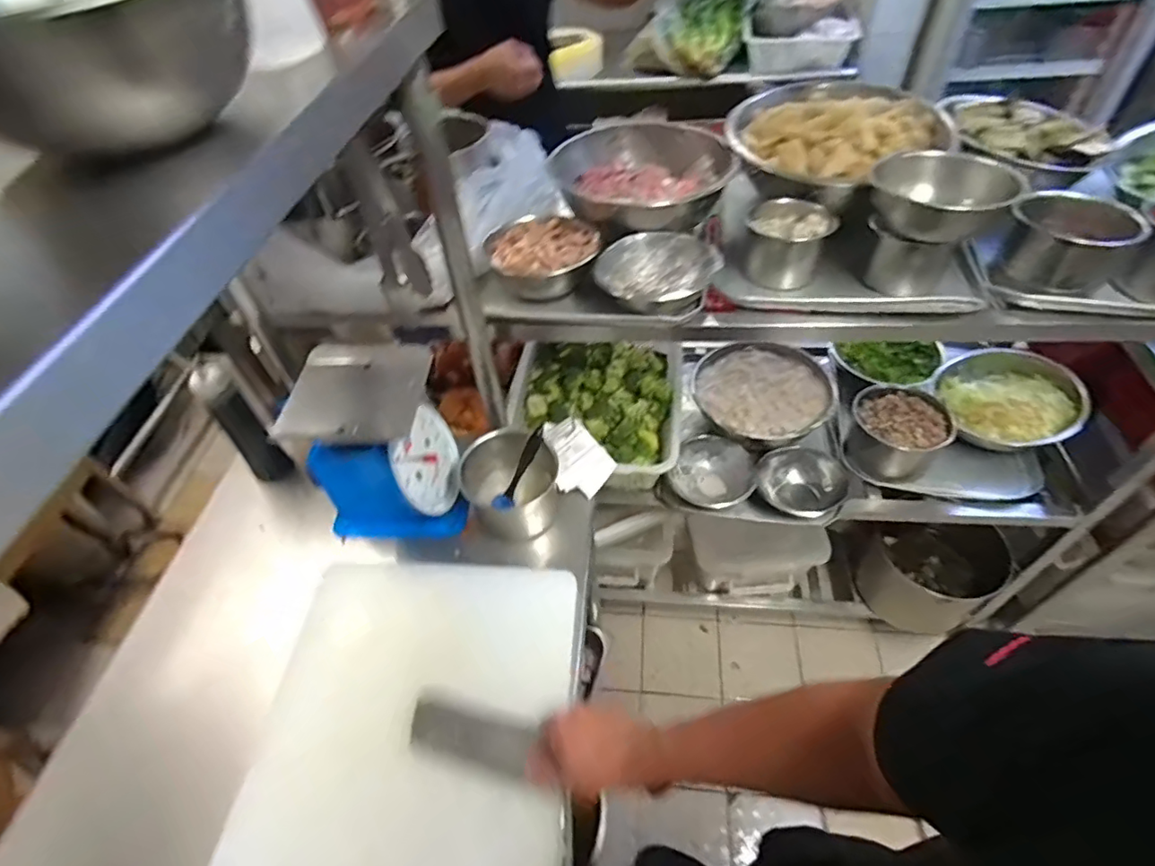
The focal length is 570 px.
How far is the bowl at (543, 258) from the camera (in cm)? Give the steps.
Endpoints: (484, 247), (602, 247)
Actual span ≈ 17.5 cm
Apparent span = 602 - 484 = 118 px
Distance from the camera = focal length * actual span / apparent span = 570 * 17.5 / 118 = 84.5 cm
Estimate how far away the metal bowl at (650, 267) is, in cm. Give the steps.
Endpoints: (593, 265), (723, 265)
Actual span ≈ 18.5 cm
Apparent span = 723 - 593 = 130 px
Distance from the camera = focal length * actual span / apparent span = 570 * 18.5 / 130 = 81.1 cm
